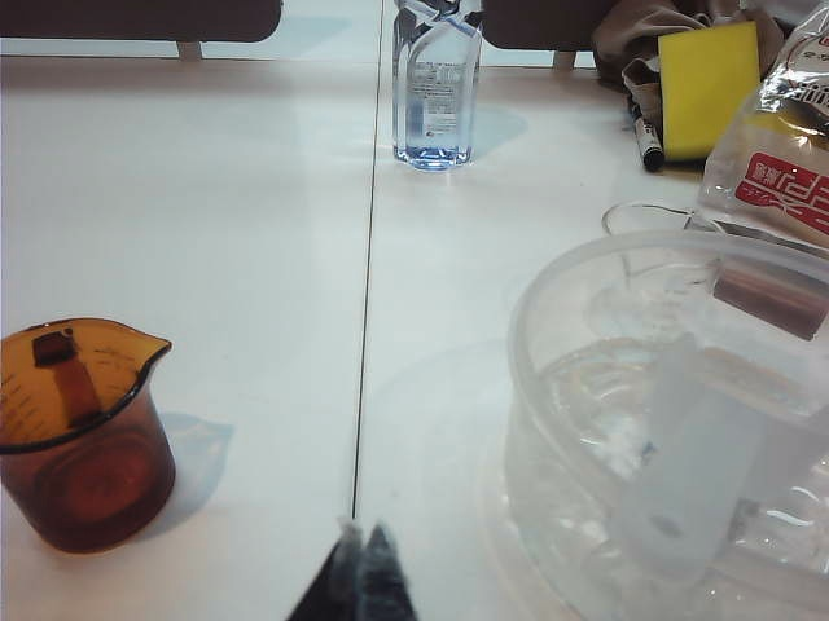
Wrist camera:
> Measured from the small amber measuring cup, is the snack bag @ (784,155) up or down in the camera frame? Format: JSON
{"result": "up"}
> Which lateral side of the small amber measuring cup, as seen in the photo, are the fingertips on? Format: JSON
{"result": "right"}
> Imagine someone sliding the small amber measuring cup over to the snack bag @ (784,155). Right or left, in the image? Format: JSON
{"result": "right"}
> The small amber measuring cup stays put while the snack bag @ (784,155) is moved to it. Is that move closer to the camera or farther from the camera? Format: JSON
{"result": "closer"}
